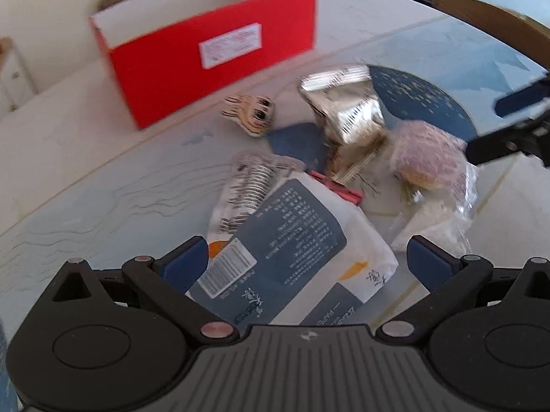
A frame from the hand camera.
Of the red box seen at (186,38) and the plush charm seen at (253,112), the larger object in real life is the red box.
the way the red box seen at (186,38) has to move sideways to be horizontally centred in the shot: right.
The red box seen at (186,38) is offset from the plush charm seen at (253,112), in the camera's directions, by 74 mm left, 83 mm up and 8 mm back.
